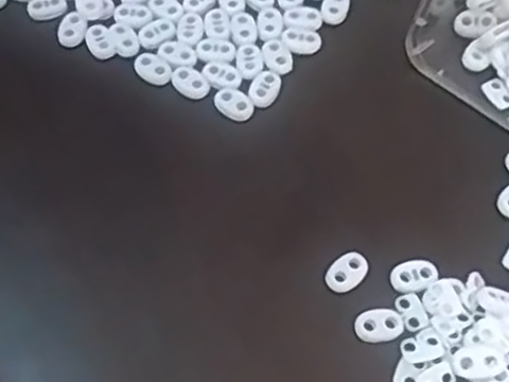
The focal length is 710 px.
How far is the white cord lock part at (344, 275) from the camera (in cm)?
34.2
